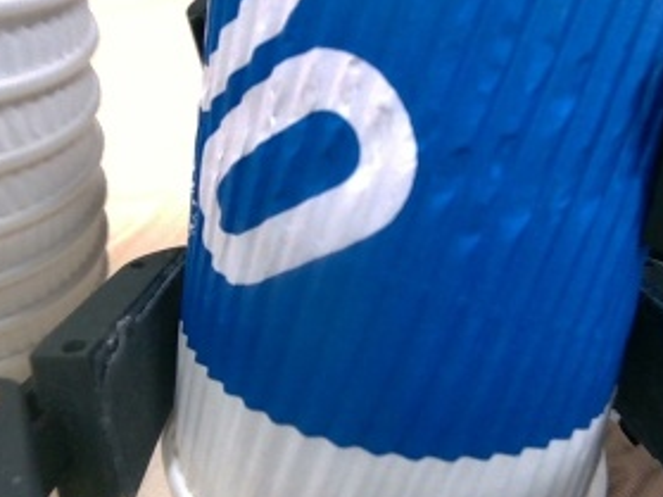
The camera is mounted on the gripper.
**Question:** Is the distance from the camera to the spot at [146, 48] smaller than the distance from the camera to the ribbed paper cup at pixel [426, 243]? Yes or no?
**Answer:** No.

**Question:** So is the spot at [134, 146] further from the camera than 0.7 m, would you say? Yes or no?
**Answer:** No.

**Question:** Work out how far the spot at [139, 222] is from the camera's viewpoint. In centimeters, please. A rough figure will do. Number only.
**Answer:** 26

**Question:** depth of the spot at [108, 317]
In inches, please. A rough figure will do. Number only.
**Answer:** 3

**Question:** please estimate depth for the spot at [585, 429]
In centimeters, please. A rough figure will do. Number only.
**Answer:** 6

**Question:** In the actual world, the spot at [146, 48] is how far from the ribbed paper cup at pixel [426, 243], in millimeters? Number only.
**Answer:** 422

